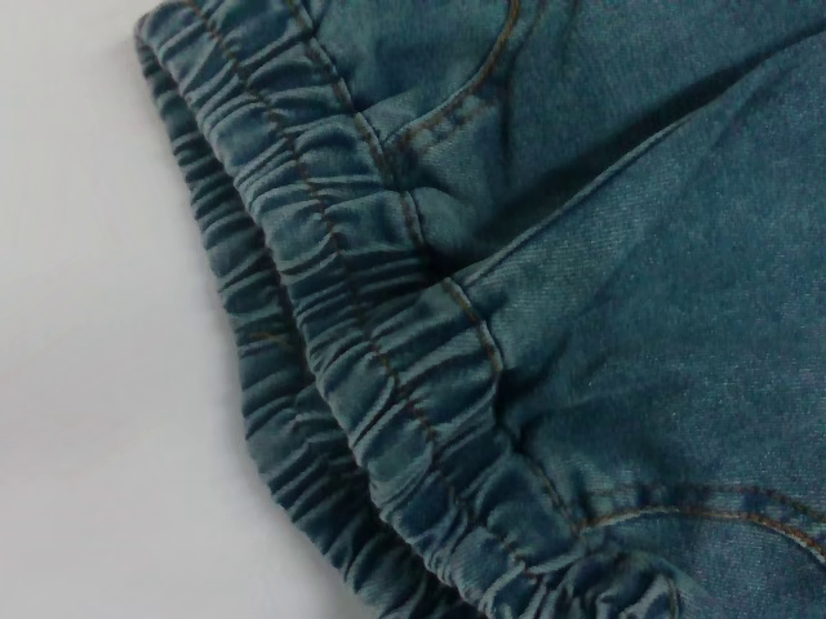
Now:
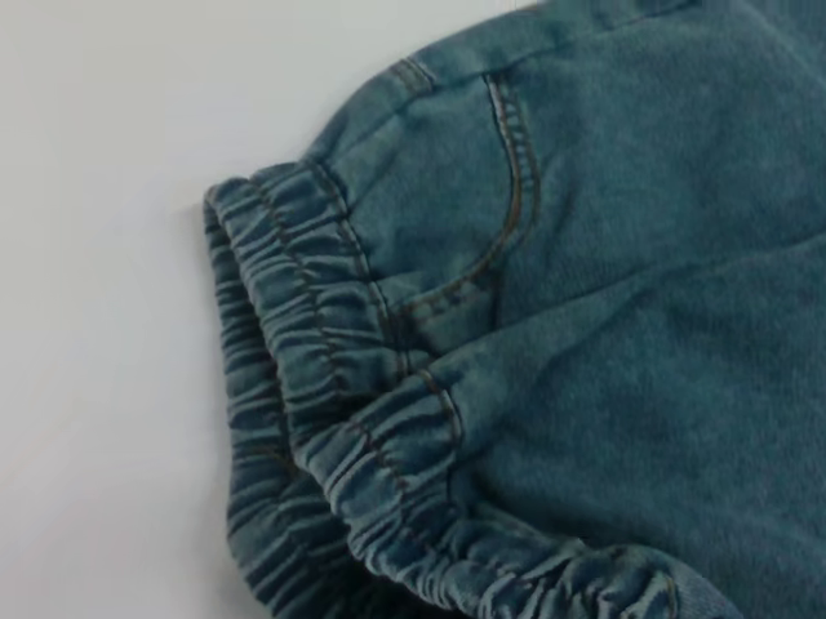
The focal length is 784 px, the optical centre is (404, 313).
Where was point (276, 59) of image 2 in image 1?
out of view
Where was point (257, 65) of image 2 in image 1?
out of view
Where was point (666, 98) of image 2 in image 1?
out of view
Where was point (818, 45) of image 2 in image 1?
out of view
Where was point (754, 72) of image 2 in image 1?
out of view
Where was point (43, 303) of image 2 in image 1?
out of view
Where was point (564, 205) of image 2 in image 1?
out of view
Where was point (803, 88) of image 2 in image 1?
out of view
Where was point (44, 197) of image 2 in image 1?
out of view
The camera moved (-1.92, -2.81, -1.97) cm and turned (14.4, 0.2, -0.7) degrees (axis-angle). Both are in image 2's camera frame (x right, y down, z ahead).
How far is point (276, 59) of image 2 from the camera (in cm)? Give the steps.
In image 1: out of view, so can't triangulate
Depth ≈ 32.3 cm
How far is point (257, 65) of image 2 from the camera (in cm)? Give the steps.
In image 1: out of view, so can't triangulate
Depth ≈ 32.2 cm
